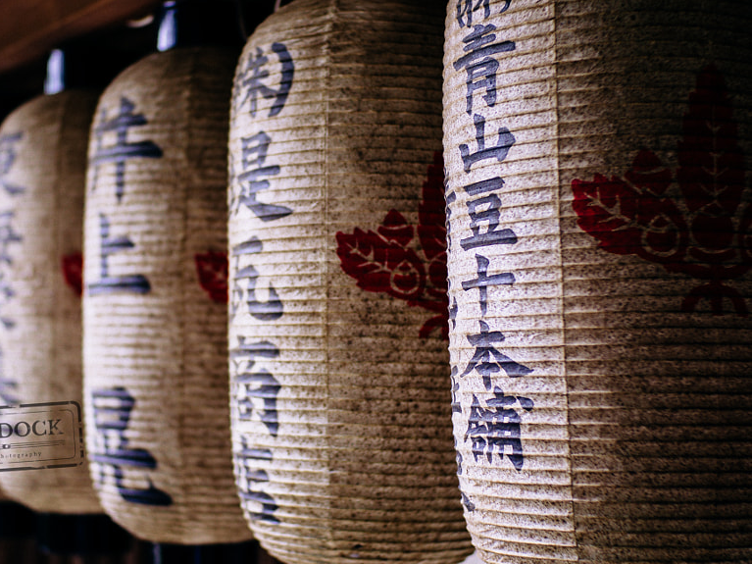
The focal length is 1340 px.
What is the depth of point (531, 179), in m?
1.063
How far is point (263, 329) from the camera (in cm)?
127.3
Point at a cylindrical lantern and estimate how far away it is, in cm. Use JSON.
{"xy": [162, 297], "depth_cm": 144.9}
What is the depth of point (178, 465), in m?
1.434
